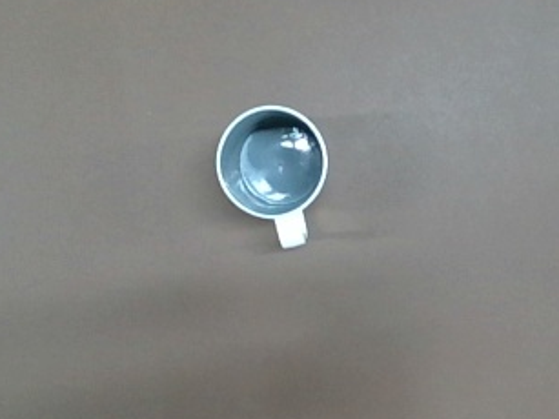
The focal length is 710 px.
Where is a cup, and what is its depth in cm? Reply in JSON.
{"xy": [270, 153], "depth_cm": 61.4}
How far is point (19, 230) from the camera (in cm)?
63.0
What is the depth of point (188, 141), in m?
0.62
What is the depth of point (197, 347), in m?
0.64
